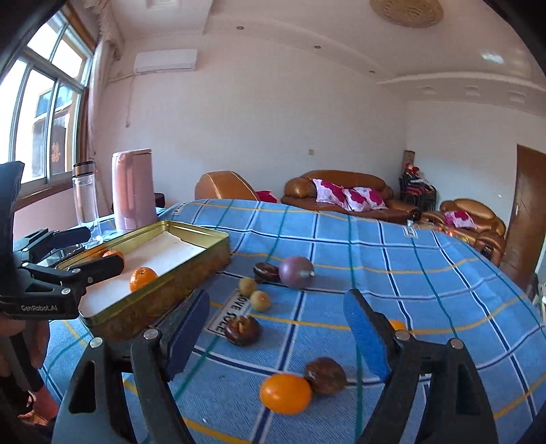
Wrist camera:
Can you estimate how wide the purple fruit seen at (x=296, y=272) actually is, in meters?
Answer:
0.051m
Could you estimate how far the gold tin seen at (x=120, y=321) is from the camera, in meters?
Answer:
0.165m
